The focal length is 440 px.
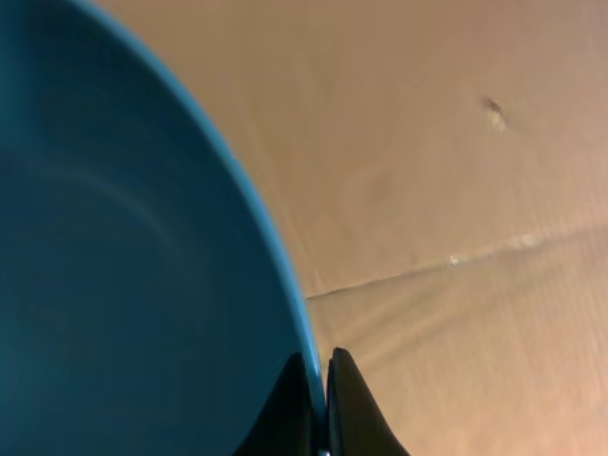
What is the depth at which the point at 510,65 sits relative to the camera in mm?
335

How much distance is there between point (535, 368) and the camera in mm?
392

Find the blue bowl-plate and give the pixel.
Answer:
(43, 243)

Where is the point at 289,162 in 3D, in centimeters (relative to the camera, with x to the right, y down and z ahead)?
(-1.3, -6.0, 40.2)

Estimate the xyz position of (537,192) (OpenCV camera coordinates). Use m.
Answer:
(0.191, -0.029, 0.353)

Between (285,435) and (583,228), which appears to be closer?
(285,435)

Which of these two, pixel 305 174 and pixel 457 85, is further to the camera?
pixel 305 174

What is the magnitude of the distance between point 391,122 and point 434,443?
0.321 meters

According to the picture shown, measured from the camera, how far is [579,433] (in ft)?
1.305

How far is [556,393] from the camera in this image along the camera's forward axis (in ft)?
1.290

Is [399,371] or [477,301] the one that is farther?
[399,371]

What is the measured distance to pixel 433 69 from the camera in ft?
1.147

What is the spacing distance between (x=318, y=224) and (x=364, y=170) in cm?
6.7

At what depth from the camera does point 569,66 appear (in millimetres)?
325

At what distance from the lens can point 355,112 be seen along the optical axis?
1.229 ft

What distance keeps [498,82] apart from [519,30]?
0.131ft

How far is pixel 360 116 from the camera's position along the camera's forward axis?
37.4 centimetres

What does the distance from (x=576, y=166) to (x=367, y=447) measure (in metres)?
0.360
